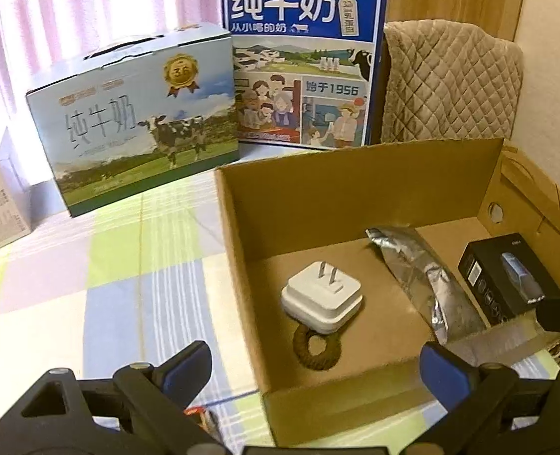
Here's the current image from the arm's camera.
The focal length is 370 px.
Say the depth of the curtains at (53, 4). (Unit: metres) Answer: 0.938
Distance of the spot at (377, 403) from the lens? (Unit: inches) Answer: 9.1
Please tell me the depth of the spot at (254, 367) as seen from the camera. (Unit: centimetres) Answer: 18.8
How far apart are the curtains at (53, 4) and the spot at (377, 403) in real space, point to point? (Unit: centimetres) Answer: 143.9
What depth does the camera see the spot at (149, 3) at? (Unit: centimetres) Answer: 107.5
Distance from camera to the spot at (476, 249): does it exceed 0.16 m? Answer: yes
